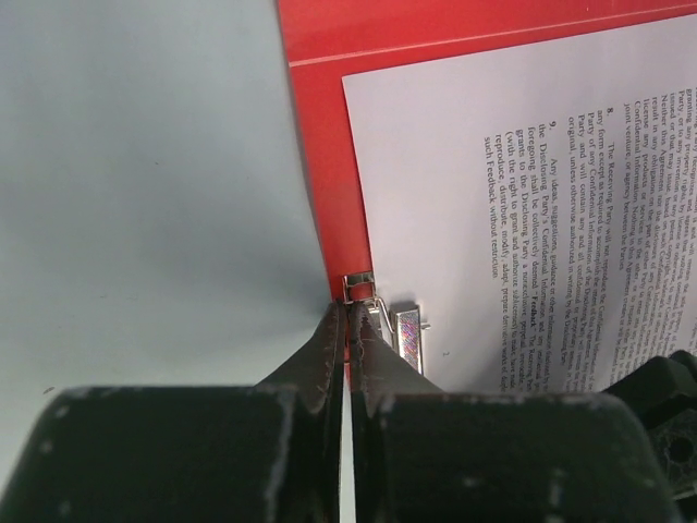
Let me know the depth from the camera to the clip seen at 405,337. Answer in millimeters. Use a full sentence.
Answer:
The z-distance from the camera to the clip seen at 405,337 is 163 millimeters.
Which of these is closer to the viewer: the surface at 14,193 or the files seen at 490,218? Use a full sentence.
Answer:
In the depth comparison of the surface at 14,193 and the files seen at 490,218, the closer one is the surface at 14,193.
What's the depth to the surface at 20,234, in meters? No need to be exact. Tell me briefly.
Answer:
The surface at 20,234 is at a depth of 0.11 meters.
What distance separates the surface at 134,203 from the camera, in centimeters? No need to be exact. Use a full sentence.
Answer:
Along the camera's viewing axis, the surface at 134,203 is 12 centimeters out.
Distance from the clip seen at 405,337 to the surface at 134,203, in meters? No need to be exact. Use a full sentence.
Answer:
The distance of the surface at 134,203 from the clip seen at 405,337 is about 0.10 meters.
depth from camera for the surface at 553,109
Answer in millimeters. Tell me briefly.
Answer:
The surface at 553,109 sits 147 millimeters from the camera.
